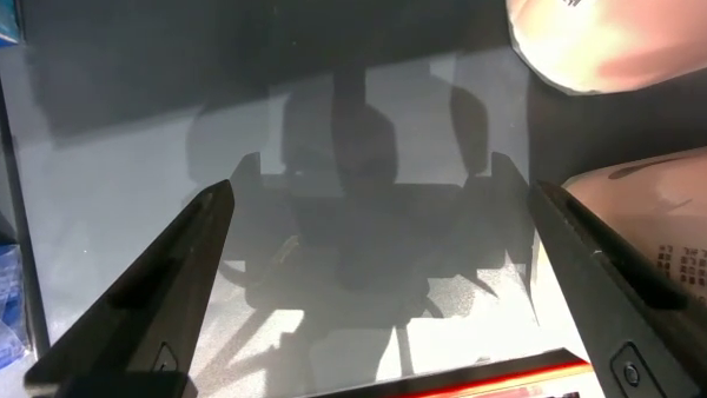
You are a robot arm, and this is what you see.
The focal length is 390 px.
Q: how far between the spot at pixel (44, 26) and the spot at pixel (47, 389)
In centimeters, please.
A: 17.8 cm.
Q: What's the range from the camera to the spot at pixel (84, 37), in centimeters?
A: 17.4 cm.
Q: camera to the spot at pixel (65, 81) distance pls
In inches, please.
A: 6.8 in.
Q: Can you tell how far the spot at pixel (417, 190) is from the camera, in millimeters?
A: 167 mm.
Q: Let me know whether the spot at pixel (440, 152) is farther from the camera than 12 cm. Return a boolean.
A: True
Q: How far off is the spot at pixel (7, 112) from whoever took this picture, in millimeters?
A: 172 mm.
